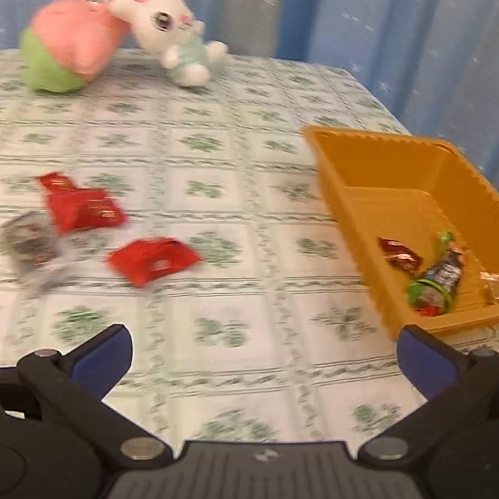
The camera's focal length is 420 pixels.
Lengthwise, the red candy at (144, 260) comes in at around 57 mm.
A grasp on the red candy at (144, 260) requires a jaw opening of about 32 mm.
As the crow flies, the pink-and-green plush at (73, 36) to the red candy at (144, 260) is 362 mm.
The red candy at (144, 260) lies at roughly 310 mm from the camera.
